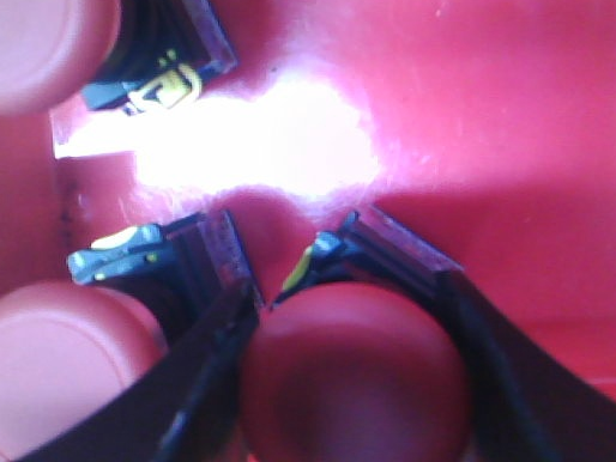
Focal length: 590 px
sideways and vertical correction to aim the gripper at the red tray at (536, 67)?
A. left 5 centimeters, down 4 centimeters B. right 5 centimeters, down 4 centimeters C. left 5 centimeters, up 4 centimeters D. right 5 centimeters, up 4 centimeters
D.

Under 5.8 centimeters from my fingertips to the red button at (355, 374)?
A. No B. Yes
B.

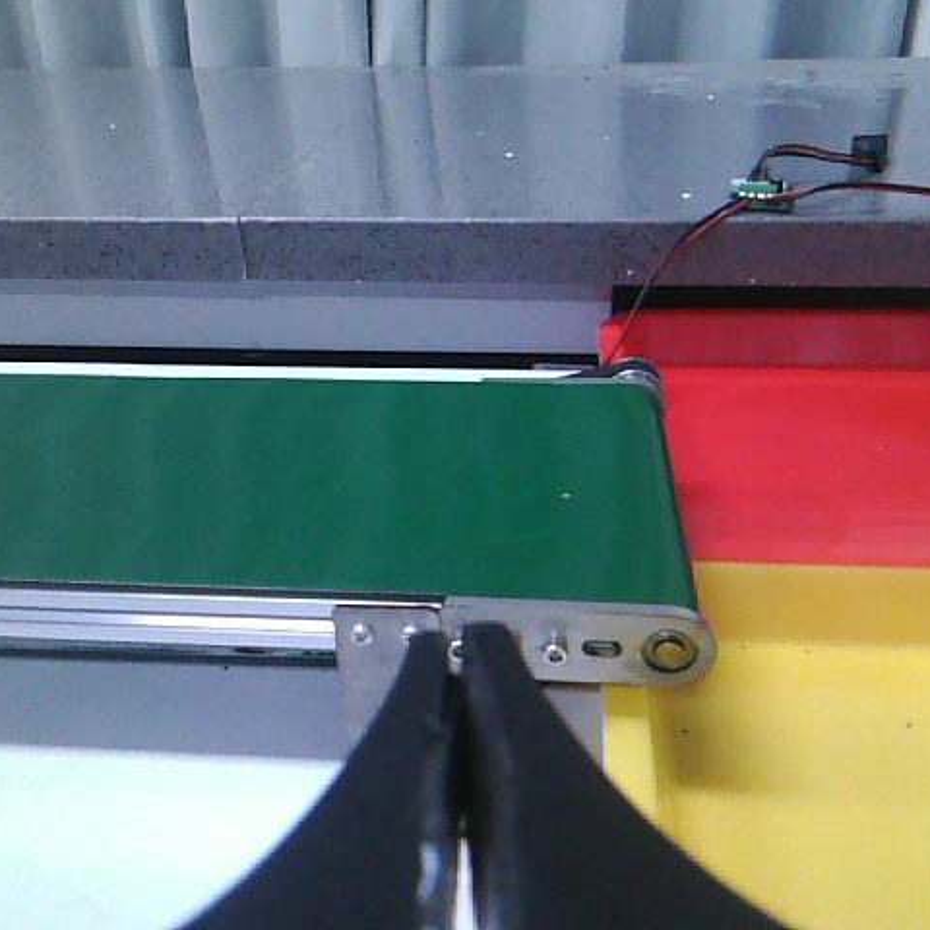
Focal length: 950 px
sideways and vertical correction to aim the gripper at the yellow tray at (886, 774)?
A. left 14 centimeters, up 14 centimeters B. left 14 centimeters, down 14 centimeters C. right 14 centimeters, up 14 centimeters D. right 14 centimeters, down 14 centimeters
D.

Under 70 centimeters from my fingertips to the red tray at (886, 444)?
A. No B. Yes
B.

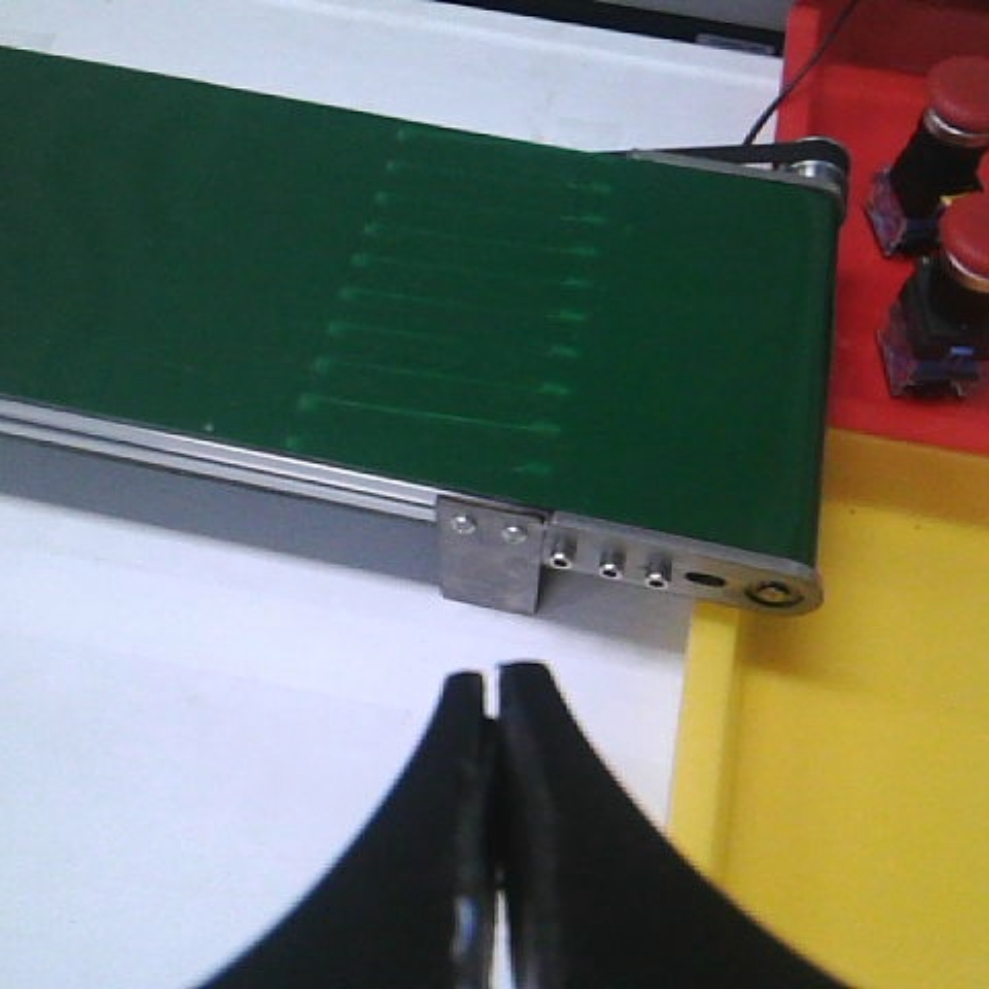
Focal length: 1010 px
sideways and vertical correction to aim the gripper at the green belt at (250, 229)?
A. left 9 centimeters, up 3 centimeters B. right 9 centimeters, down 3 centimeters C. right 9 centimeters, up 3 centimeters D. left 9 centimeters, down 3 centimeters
A.

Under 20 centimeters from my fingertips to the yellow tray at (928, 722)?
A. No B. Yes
A.

